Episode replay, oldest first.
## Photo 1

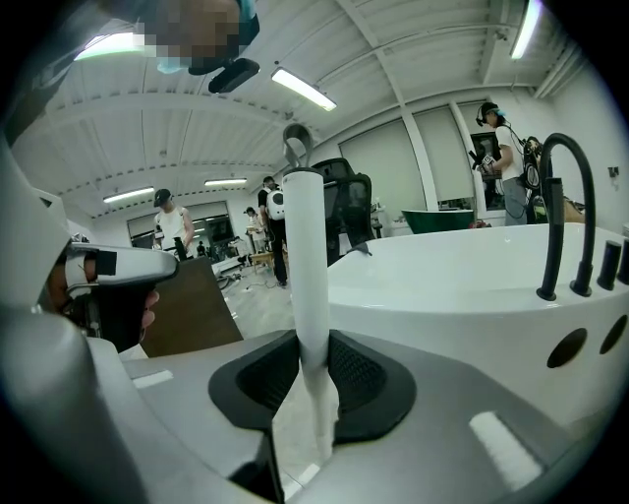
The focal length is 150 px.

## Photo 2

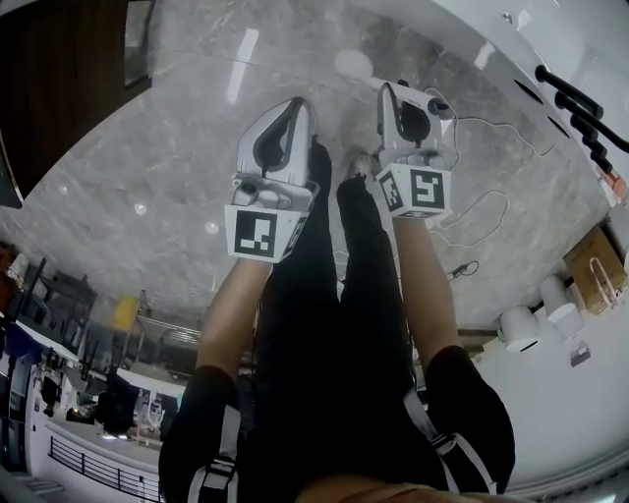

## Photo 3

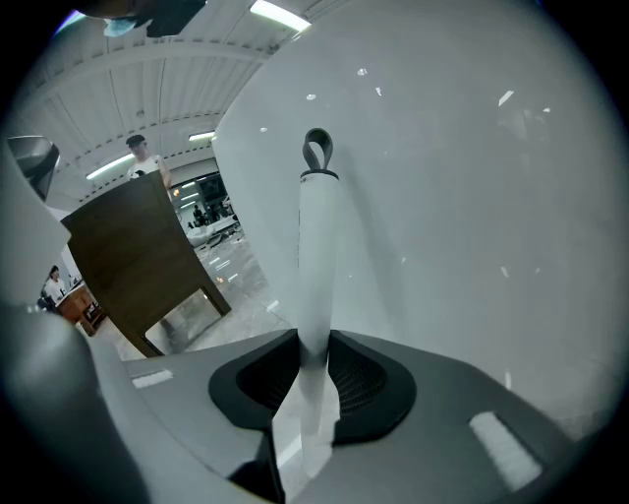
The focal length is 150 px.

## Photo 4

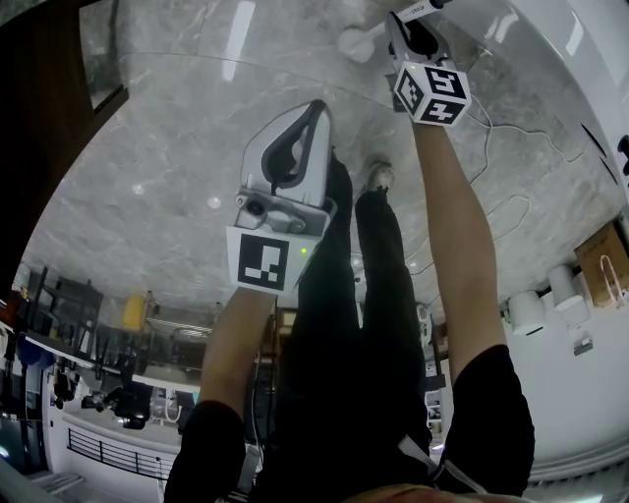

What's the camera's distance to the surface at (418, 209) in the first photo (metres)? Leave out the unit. 2.50
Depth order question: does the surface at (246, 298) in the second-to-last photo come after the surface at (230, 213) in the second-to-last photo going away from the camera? No.
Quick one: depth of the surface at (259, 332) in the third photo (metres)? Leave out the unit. 0.52
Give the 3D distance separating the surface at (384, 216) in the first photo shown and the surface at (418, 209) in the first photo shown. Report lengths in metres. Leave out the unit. 0.71
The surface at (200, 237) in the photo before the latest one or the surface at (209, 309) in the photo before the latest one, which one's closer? surface at (209, 309) in the photo before the latest one
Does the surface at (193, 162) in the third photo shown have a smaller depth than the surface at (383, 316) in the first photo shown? No.
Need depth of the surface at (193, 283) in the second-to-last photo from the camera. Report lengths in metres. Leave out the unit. 0.53
